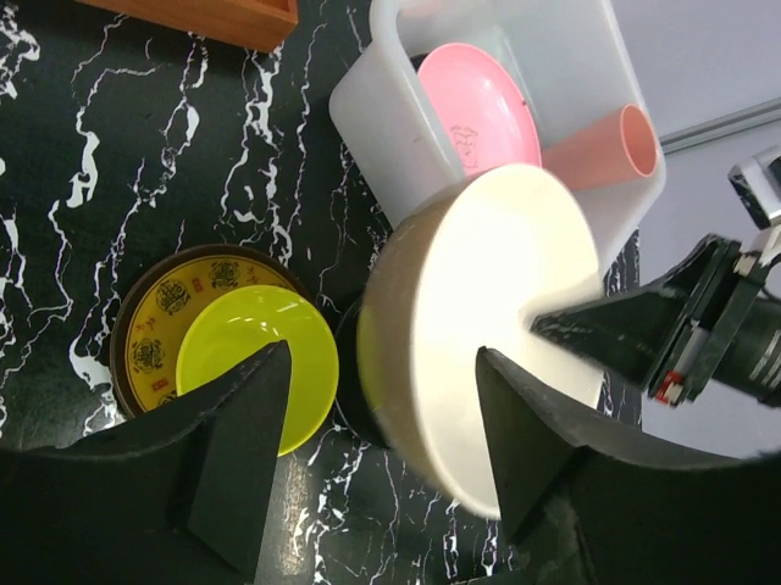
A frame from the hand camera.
[request] Would someone who claims the small yellow bowl near 253,317 lies right of the image centre be mistaken?
[reply] Yes.
[request] Suppose a robot must pull the small yellow bowl near 253,317, not push it, so it lines up with the image centre. Which side of the small yellow bowl near 253,317 should the gripper hold, left or right?
[reply] Right.
[request] Would shoving the yellow-patterned plate near 164,304 leftward bring it closer to the middle of the picture?
[reply] No.
